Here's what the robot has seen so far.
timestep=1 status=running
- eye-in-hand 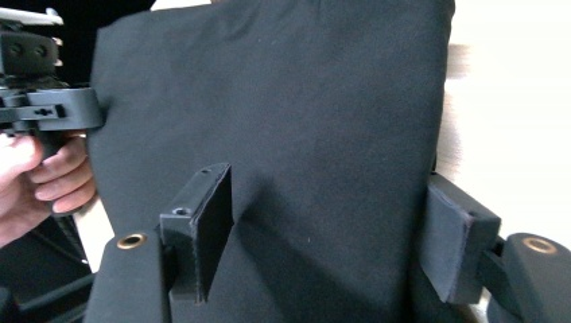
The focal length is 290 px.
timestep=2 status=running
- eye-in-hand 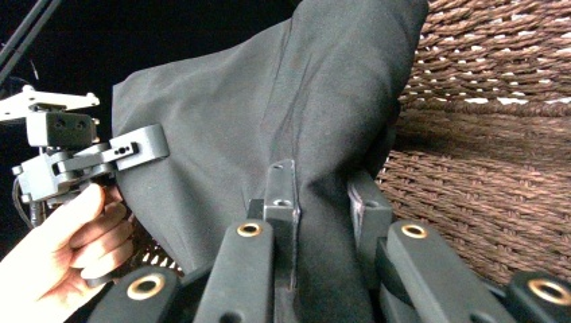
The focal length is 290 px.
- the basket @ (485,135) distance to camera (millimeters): 213
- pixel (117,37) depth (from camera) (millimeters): 956
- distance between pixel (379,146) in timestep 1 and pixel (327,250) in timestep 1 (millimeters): 36
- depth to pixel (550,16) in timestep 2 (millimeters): 147
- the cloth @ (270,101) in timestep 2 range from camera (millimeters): 165
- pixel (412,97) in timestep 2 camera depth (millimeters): 262
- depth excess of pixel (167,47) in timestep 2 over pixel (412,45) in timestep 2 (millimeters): 927
